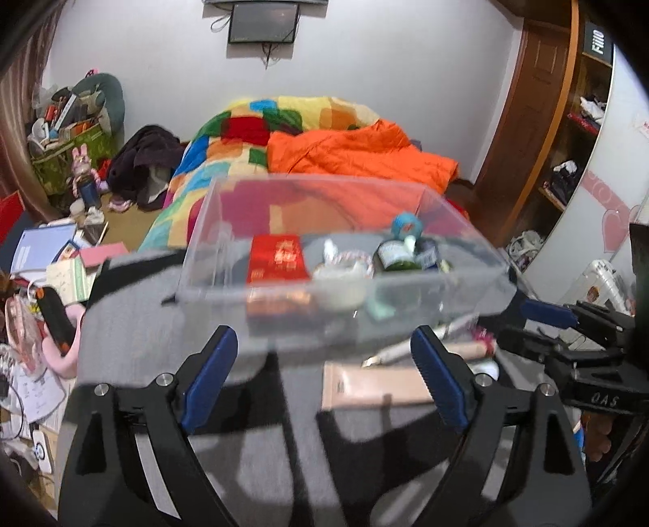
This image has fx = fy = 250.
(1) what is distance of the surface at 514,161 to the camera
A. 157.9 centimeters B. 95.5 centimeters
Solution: A. 157.9 centimeters
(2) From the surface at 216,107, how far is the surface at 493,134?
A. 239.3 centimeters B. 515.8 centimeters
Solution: A. 239.3 centimeters
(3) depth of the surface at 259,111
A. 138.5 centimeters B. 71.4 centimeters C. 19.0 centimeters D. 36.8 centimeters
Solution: B. 71.4 centimeters
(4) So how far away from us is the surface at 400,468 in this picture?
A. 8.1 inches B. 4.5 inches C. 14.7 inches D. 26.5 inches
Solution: B. 4.5 inches
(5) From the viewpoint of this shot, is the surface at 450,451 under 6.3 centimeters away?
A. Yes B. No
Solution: B. No
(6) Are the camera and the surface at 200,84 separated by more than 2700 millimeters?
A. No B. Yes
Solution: A. No
